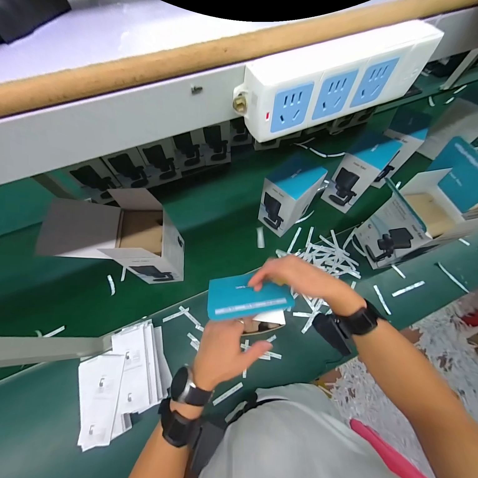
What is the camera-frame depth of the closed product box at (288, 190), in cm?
68.9
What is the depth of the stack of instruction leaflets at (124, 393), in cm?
54.1
